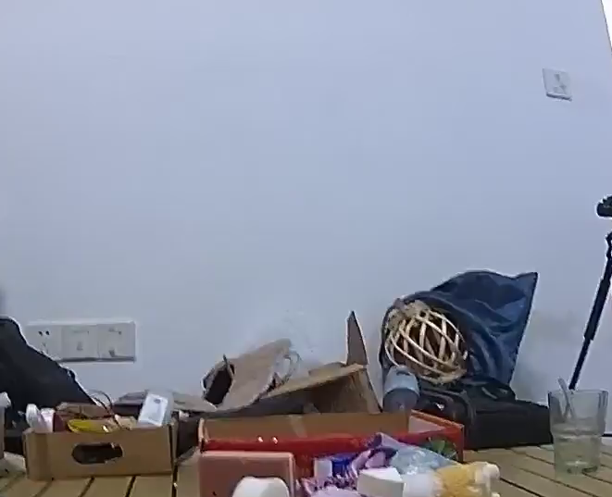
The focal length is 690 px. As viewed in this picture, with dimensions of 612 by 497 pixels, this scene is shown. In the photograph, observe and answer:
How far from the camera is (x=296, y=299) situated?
1629 millimetres

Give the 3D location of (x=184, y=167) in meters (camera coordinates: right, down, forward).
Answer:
(-0.285, -0.196, 1.629)

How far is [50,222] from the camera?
1553 mm

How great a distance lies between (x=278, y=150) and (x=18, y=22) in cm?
74.9

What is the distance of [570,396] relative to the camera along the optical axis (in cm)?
84.2

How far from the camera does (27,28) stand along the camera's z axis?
1.608 m

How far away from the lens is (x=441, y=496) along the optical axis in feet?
2.001

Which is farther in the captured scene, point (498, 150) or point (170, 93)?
point (498, 150)

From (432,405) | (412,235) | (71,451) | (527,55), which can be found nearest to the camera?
(71,451)

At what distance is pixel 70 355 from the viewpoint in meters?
1.517

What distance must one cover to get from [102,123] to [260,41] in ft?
1.470

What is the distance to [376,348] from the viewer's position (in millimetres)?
1637

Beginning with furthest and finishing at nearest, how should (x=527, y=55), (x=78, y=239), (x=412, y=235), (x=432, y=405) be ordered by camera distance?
(x=527, y=55) → (x=412, y=235) → (x=78, y=239) → (x=432, y=405)

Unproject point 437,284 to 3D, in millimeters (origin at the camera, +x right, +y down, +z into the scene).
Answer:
(327, 83, 1700)

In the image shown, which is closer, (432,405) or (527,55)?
(432,405)

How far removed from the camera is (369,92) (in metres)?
1.744

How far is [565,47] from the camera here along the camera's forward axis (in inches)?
74.29

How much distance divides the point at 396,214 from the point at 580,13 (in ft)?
3.033

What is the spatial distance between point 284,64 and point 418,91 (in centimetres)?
35.0

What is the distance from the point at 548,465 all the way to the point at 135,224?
1074 mm

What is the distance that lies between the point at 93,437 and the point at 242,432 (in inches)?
8.84

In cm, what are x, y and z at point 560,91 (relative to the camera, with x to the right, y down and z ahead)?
(72.7, -47.1, 185.9)

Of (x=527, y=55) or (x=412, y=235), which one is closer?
(x=412, y=235)
